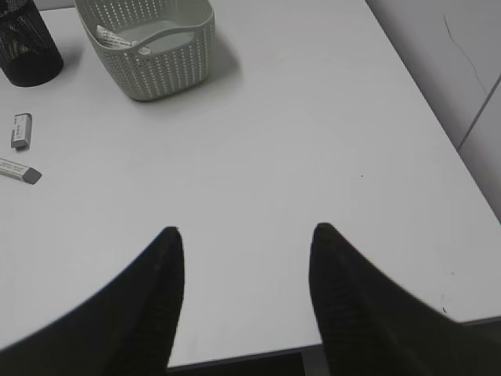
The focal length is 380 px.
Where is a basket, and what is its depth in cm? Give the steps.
Location: (168, 63)
Edge pixels: (95, 50), (211, 50)
Apparent size = 211 − 95 = 116 px
Actual size ≈ 13.6 cm
Distance = focal length × actual size ÷ apparent size = 380 × 13.6 ÷ 116 = 44.6 cm
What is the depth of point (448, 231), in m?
0.36
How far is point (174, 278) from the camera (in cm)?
10.5
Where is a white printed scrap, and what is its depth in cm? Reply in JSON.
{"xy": [117, 39], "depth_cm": 52.0}
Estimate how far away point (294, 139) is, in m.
0.44
